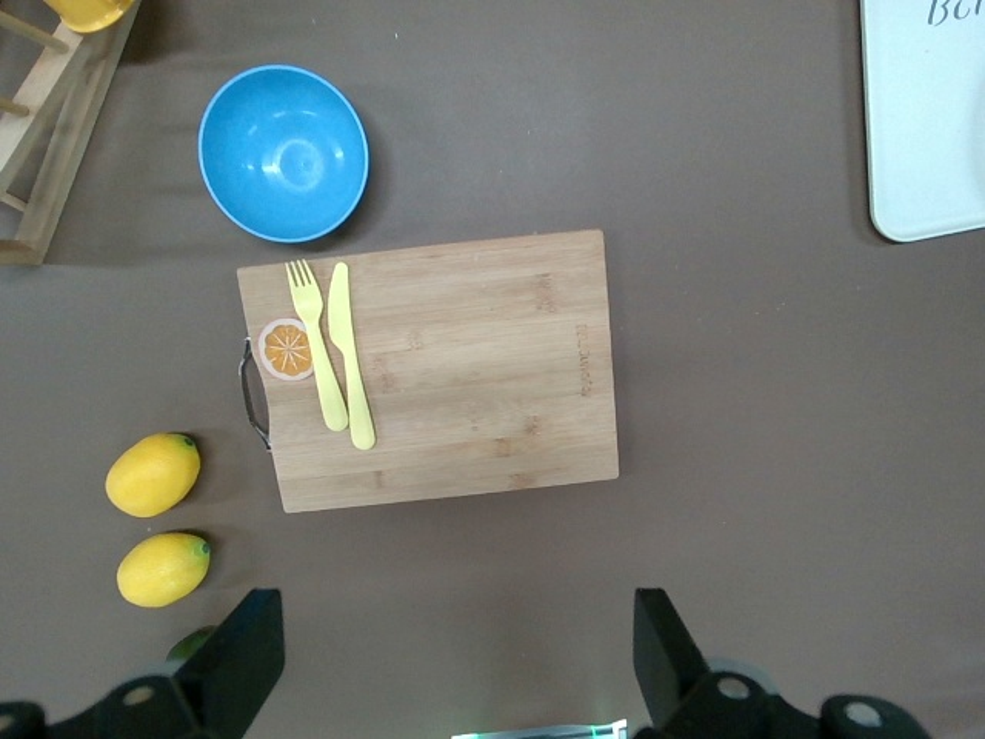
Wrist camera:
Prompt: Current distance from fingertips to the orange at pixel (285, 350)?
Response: It's 0.426m.

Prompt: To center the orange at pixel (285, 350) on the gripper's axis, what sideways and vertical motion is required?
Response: Move 0.183m left and 0.052m up.

